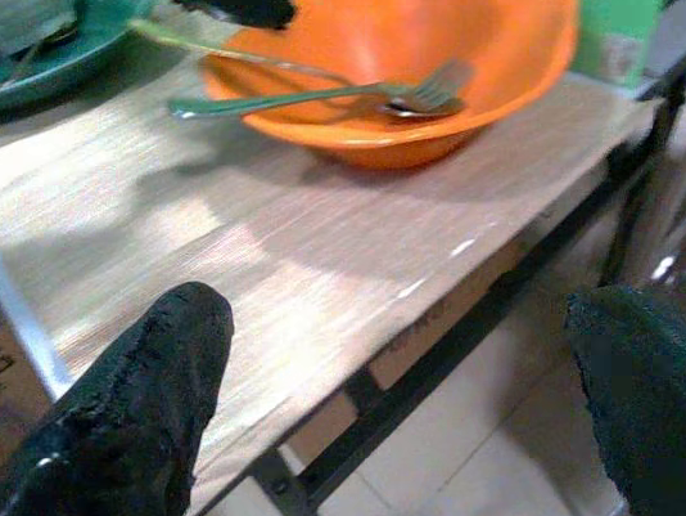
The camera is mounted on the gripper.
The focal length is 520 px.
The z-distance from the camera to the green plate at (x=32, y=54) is 17.8 inches.
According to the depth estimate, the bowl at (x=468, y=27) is 12.0 inches from the camera.
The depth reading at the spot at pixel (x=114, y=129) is 14.7 inches.
